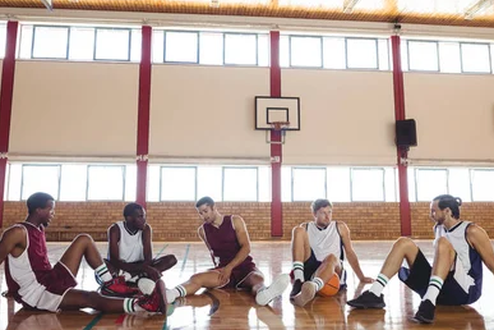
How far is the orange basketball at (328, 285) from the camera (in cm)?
362.3
